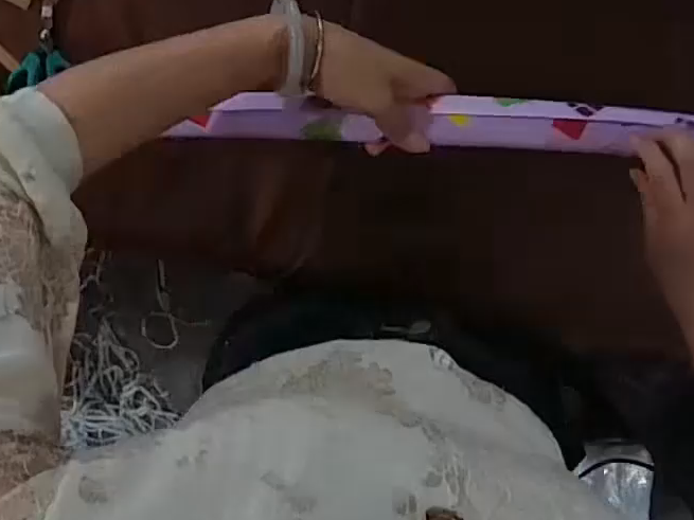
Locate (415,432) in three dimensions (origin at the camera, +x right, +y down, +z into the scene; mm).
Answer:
(32, 76, 283)

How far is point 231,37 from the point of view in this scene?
34.9 cm

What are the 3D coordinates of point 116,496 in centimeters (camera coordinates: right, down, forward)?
(-7.4, 7.9, 19.5)

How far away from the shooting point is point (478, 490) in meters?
0.27

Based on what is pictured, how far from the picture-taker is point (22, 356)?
23.1 centimetres

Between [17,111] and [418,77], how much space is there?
0.25 meters

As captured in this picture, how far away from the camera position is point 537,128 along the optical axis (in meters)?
0.43

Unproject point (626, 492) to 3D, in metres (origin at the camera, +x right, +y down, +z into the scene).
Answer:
(0.425, 0.336, 0.857)

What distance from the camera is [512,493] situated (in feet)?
0.87

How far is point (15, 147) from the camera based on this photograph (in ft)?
0.94

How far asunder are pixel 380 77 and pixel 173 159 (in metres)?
0.26

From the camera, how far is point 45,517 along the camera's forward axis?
0.18 metres

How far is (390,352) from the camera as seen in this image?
39.2 cm

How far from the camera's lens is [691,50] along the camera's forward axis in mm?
894
